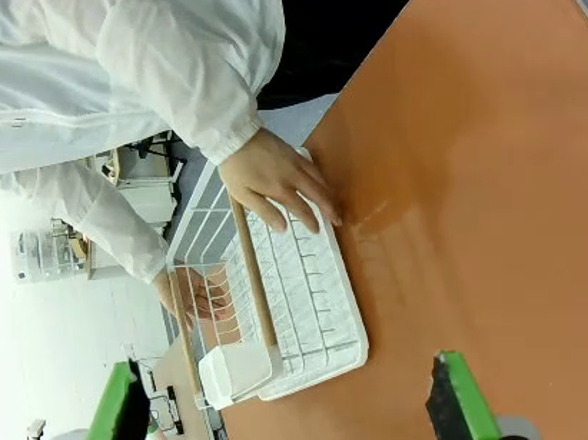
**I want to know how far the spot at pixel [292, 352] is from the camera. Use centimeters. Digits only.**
83.2

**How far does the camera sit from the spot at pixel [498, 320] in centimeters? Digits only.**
44.2

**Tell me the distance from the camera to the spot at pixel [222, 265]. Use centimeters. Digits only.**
114.6

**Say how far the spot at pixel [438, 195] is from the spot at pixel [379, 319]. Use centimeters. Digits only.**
18.5

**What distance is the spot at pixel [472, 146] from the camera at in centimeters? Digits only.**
46.1

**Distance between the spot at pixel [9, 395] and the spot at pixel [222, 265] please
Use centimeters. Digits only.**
279.1

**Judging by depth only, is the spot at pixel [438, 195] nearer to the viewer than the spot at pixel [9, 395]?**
Yep

